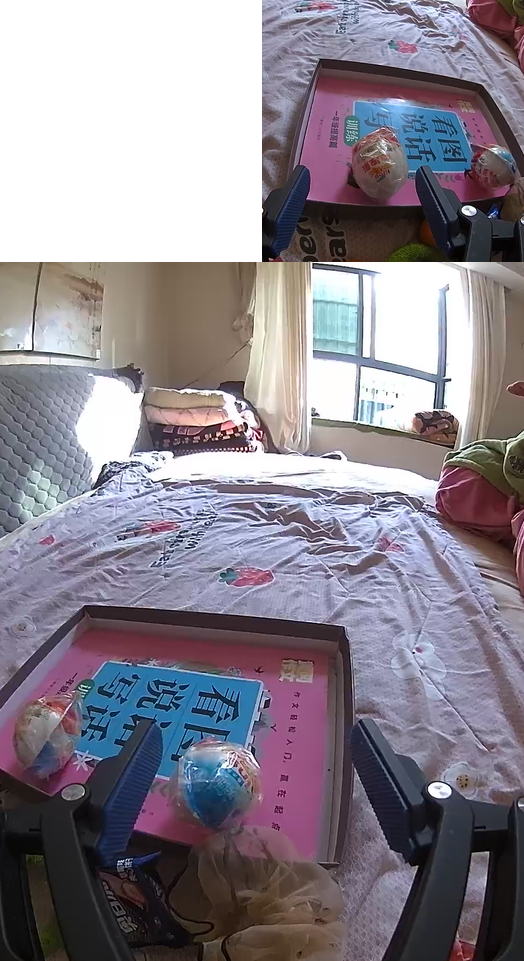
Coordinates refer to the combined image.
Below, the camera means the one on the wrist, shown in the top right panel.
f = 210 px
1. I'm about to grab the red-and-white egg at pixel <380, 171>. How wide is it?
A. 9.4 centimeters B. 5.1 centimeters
B. 5.1 centimeters
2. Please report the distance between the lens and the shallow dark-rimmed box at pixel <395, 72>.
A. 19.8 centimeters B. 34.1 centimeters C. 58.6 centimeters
B. 34.1 centimeters
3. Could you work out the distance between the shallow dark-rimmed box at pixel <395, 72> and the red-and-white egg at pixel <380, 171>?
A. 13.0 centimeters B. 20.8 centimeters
B. 20.8 centimeters
